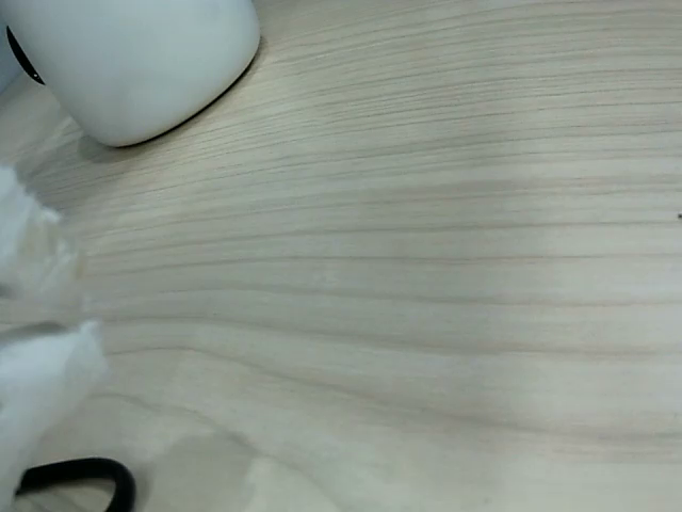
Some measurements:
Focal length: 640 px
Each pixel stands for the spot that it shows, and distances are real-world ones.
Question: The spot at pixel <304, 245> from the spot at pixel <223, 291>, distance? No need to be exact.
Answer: ~2 cm

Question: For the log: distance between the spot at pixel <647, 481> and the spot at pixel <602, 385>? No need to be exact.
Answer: ~2 cm

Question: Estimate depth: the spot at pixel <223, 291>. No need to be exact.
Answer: ~14 cm

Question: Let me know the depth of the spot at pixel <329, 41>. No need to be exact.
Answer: ~21 cm

